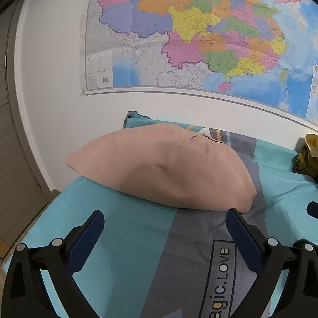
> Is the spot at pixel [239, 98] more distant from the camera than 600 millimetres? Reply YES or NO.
NO.
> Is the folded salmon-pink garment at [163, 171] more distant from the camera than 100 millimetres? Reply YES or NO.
YES.
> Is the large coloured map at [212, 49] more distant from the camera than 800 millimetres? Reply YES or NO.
NO.
